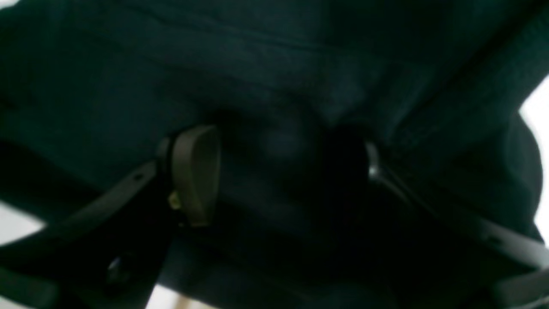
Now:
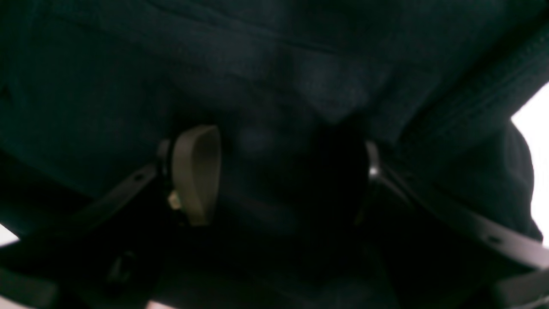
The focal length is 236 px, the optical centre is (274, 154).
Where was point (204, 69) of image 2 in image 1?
moved
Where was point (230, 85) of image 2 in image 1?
moved
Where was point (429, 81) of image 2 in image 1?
moved
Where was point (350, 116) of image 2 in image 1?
moved
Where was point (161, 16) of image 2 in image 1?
moved
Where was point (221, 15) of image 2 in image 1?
moved
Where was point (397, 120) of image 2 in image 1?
moved
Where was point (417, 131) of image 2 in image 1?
moved
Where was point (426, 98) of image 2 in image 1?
moved
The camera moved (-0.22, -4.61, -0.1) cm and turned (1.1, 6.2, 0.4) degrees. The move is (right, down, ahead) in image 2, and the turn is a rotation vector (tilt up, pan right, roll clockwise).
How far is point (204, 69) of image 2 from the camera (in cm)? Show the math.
Match in image 1: it moved, so can't triangulate
Depth ≈ 10.1 cm
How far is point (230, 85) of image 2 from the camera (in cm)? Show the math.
Match in image 1: it moved, so can't triangulate
Depth ≈ 10.1 cm
